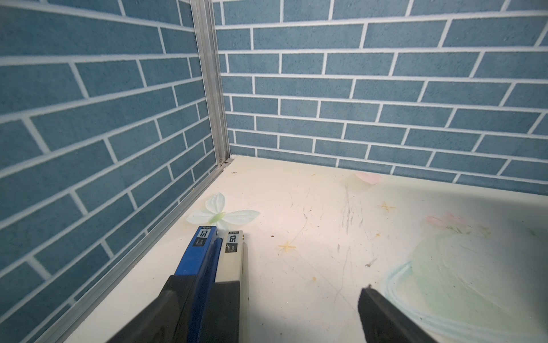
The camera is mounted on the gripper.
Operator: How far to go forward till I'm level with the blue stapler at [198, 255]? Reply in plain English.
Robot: 92 millimetres from the fingertips.
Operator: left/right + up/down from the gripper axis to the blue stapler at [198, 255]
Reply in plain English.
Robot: Move 76 millimetres left and 74 millimetres down.
